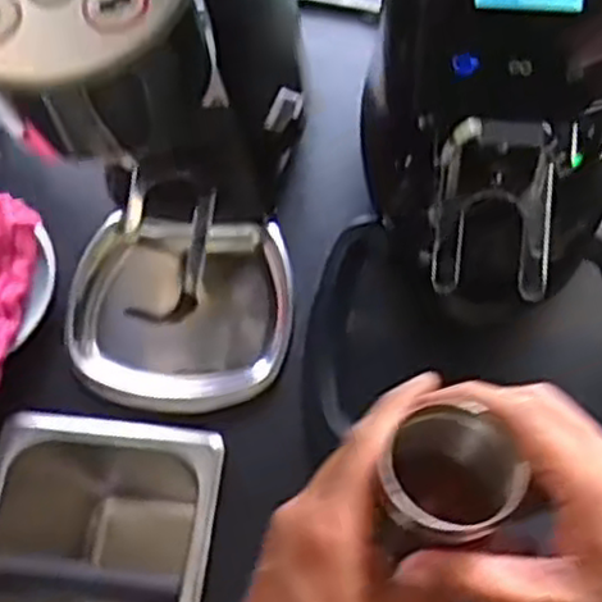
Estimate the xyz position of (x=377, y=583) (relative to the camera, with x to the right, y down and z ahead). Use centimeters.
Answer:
(3.1, 11.4, 34.6)

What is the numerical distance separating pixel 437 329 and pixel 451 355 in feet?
0.07

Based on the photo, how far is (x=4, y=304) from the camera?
0.64 m

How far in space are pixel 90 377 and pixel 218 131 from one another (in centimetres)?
19.4

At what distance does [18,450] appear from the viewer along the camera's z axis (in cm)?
62.8

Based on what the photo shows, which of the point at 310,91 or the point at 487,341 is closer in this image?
the point at 487,341

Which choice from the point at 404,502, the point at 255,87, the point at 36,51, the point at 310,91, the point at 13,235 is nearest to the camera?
the point at 404,502

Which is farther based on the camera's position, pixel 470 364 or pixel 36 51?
pixel 470 364

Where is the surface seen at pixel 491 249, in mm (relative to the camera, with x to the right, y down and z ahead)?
(139, -37, 637)

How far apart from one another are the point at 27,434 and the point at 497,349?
344mm

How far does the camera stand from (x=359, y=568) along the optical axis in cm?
34.7

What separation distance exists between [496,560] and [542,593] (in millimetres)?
23

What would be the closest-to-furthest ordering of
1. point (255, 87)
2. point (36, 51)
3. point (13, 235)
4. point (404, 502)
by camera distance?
point (404, 502) < point (36, 51) < point (255, 87) < point (13, 235)

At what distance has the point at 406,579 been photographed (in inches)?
13.64

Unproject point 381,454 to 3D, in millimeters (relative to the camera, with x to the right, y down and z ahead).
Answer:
(33, 63, 357)

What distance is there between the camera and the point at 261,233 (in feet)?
2.15

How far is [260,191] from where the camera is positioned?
640mm

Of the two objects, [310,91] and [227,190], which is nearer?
[227,190]

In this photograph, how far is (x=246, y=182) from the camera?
0.63 meters

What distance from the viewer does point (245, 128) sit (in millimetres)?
596

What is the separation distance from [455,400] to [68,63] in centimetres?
22.3

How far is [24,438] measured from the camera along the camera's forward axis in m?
0.63

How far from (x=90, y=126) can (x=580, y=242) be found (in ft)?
1.14
